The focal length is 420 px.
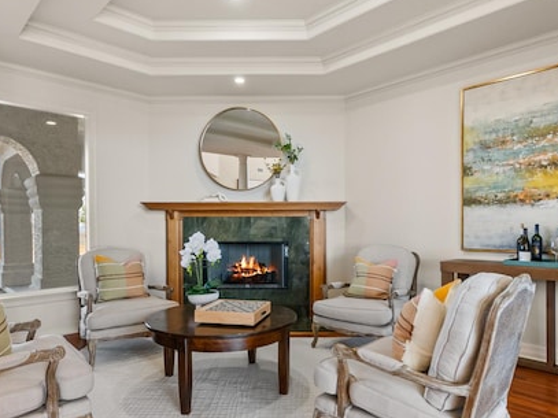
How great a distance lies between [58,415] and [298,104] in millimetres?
4096

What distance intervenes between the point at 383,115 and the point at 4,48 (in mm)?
3740

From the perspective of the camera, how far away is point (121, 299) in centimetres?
412

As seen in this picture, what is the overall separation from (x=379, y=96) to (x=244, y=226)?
2157 millimetres

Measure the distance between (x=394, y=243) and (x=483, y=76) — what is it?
189 centimetres

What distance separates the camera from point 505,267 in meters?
3.48

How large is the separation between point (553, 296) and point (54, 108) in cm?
511

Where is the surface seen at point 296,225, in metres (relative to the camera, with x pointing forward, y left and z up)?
(5.02, -0.22, -0.20)

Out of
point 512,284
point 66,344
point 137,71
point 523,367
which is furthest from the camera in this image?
point 137,71

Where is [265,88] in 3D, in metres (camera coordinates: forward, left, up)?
(4.94, 0.15, 1.37)

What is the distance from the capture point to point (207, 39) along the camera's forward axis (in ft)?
13.1

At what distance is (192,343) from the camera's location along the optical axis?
8.86 feet

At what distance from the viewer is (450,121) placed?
4.25 metres

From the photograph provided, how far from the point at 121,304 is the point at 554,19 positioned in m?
4.34

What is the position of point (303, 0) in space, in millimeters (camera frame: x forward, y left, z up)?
(3561, -207, 1701)

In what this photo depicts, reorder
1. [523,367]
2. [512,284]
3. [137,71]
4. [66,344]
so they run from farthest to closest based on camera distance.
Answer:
[137,71] > [523,367] > [66,344] > [512,284]

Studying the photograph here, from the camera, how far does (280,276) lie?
16.7 ft

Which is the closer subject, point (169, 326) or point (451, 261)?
point (169, 326)

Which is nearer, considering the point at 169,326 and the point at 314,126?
the point at 169,326

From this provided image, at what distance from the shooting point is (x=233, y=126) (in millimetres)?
5207

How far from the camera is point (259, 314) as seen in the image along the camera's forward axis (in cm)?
304

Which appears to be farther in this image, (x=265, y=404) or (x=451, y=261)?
(x=451, y=261)

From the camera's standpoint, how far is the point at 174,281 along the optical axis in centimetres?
498
